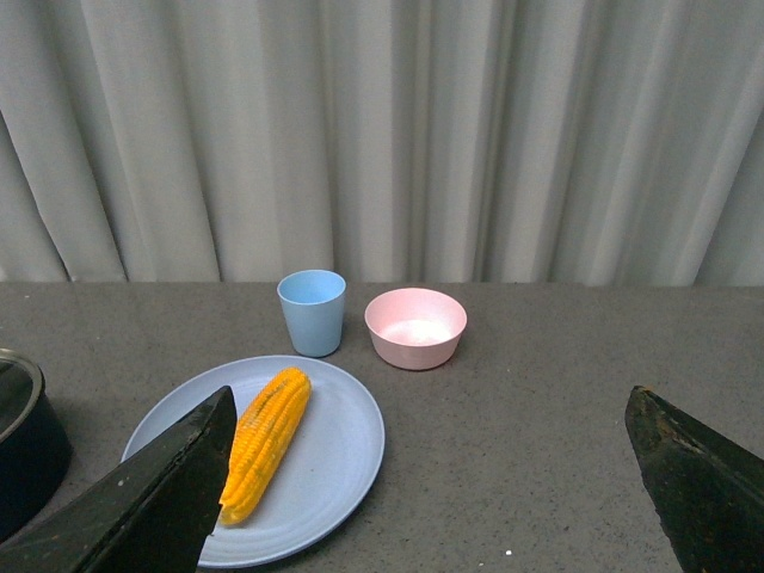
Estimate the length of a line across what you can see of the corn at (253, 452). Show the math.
Real size ≈ 15.9 cm
Endpoints: (219, 522), (297, 367)
Size in the image = √((297 − 219)² + (522 − 367)²) = 174 px
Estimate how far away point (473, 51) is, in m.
0.573
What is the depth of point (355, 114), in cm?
61.5
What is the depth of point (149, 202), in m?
0.644
